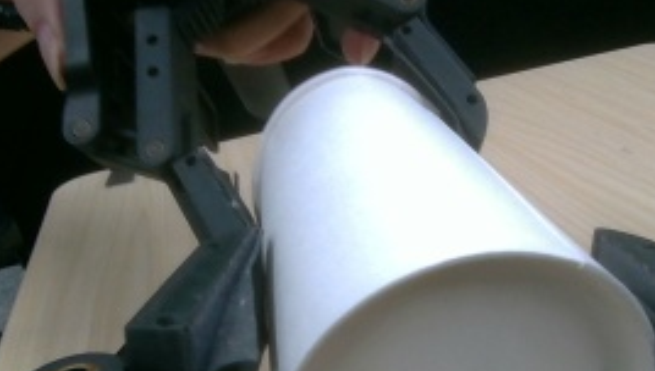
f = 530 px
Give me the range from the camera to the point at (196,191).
approx. 13.7 cm
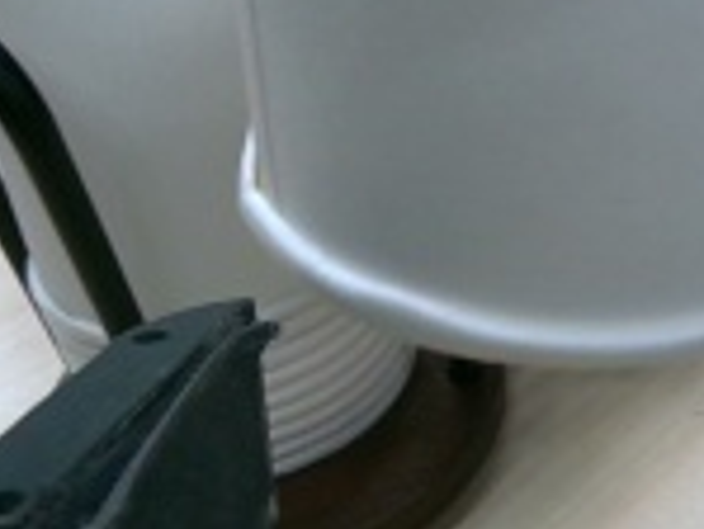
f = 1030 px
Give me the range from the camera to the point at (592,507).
approx. 21.5 cm
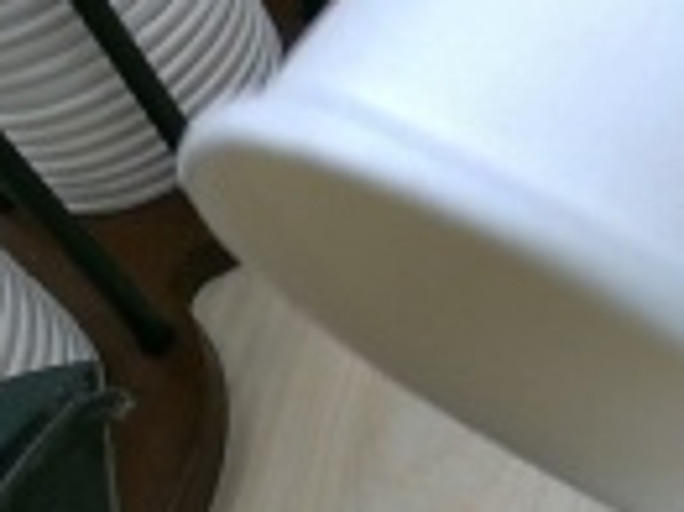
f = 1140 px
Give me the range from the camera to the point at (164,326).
approx. 23.8 cm
